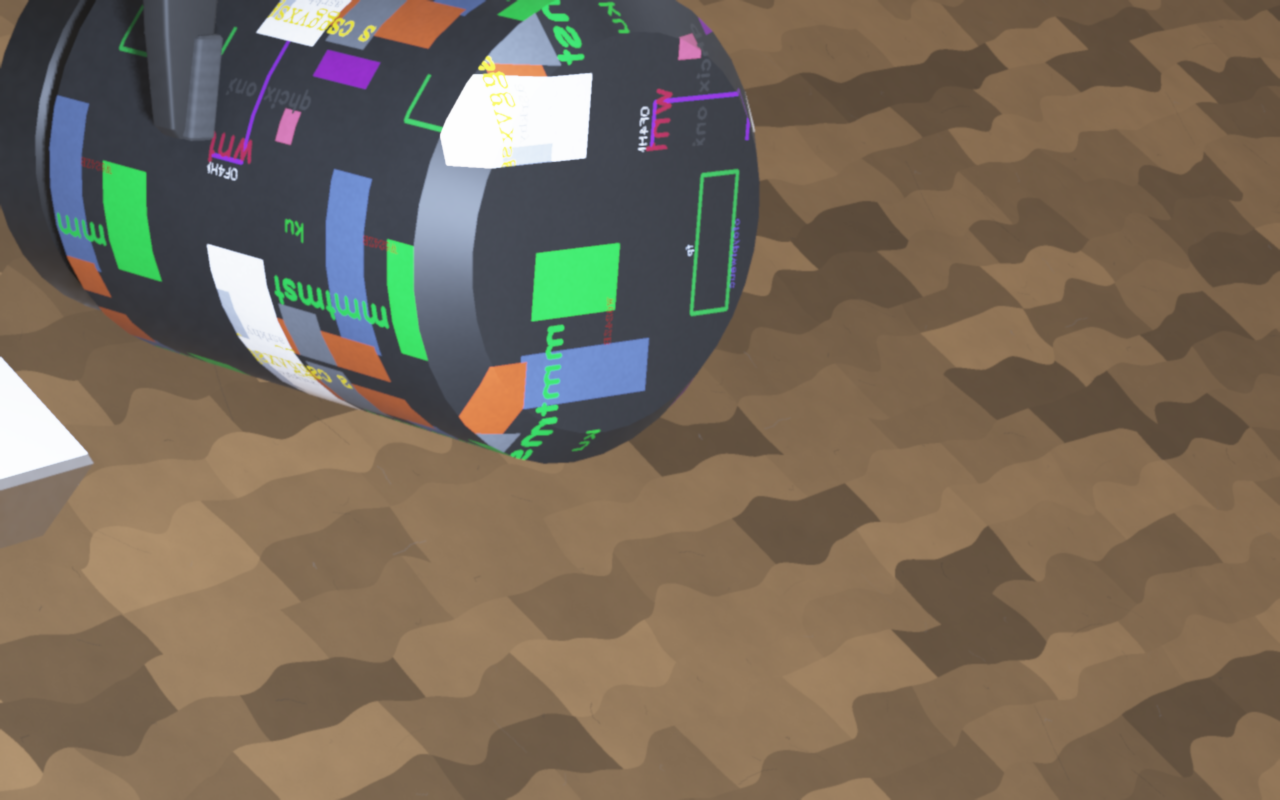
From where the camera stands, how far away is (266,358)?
80.0 centimetres

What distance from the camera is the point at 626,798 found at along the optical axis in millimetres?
2547

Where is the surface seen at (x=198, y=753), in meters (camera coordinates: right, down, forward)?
(-0.199, 0.159, 2.379)

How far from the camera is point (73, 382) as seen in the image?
2542mm

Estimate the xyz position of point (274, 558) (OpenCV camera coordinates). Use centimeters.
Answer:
(-17.5, 7.6, 252.8)

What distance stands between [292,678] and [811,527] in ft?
1.503

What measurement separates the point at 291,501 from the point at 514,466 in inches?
6.95

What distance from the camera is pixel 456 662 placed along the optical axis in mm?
2550

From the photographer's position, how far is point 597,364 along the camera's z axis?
782 millimetres

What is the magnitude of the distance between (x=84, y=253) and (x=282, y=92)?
0.176ft

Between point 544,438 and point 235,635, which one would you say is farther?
point 235,635

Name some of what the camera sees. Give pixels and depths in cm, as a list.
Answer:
- jar (403, 203): 75.9 cm

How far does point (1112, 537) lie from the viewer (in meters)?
3.025

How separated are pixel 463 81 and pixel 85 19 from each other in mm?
81

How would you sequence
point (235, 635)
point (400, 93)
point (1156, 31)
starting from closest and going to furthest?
point (400, 93)
point (235, 635)
point (1156, 31)

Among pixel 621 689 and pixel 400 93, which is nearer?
pixel 400 93

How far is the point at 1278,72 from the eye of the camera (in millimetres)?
3668

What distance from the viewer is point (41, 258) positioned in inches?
32.80
